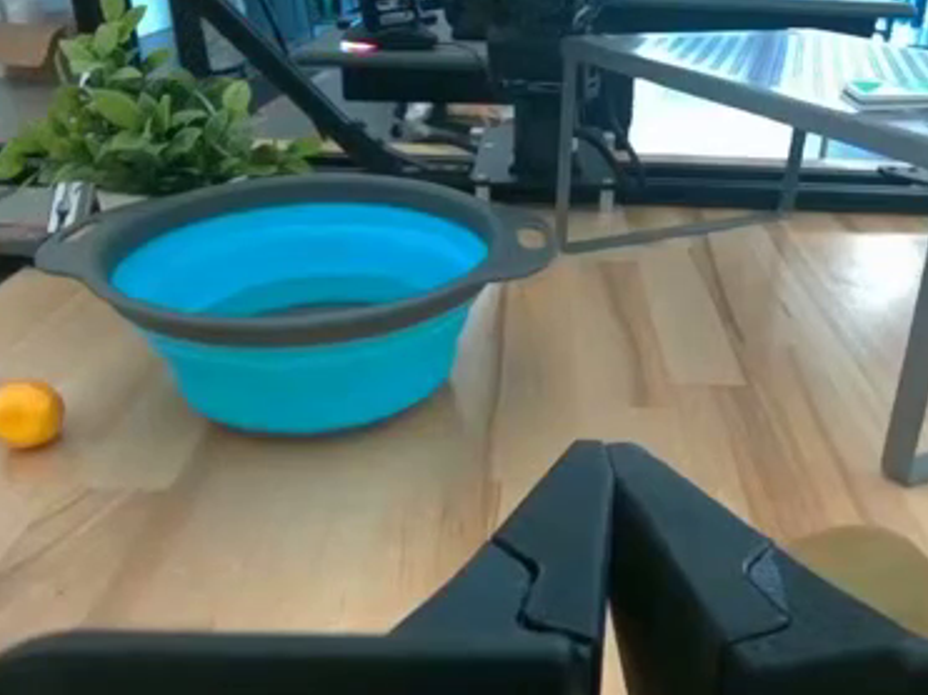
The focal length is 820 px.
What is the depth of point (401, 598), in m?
0.300
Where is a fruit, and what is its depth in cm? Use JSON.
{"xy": [23, 403], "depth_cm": 36.2}
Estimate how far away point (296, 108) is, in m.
0.695
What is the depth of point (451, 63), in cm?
102.0
